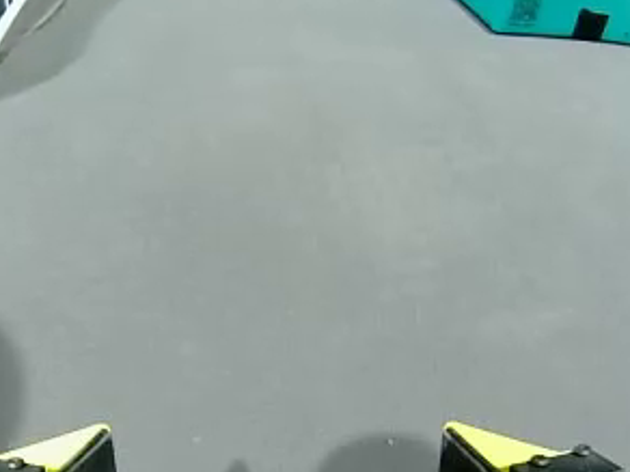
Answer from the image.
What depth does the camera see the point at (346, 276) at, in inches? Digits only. 10.8
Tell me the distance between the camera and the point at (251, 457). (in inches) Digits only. 8.2
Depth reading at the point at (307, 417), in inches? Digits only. 8.8
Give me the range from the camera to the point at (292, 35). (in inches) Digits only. 17.5
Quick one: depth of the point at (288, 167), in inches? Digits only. 12.9
